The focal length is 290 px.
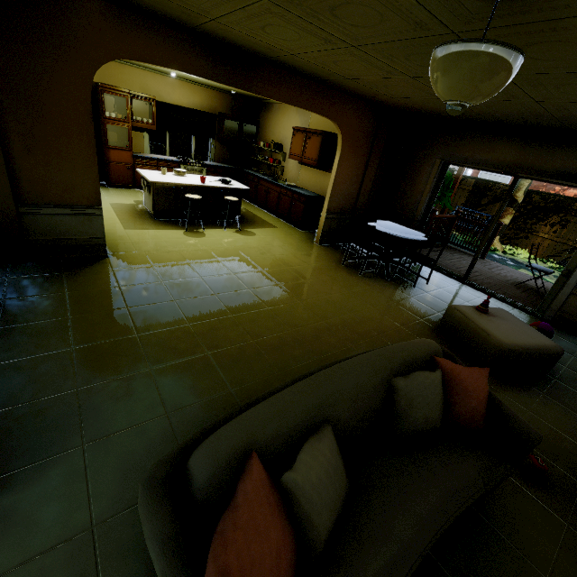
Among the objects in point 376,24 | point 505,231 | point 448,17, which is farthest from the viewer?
point 505,231

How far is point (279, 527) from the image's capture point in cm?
97

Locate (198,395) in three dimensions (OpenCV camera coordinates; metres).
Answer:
(-0.71, 0.85, 2.29)

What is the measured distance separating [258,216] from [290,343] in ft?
16.9

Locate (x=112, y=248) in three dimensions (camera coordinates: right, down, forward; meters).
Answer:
(-2.64, -0.60, 4.32)

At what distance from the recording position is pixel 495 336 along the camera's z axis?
3.28 m

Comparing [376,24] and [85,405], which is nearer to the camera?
[85,405]

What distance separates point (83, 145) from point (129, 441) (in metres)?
3.32

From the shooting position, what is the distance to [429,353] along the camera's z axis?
1866mm

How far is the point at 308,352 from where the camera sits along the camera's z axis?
3023 mm

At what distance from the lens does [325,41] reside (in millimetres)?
2807

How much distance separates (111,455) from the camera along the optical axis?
70.1 inches

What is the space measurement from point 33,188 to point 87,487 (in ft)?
10.9

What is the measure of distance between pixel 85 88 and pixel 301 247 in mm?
4015

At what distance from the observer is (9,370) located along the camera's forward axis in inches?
85.3

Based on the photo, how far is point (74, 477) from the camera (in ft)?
5.39

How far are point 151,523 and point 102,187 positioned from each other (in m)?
8.22

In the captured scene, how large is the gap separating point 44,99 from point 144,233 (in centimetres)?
229

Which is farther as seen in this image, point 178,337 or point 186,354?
point 178,337

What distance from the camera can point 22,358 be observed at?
2287 mm

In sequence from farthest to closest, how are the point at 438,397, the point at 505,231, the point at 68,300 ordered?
the point at 505,231
the point at 68,300
the point at 438,397

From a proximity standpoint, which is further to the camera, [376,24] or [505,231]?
[505,231]

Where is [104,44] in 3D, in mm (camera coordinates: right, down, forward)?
(-1958, -2590, 3064)
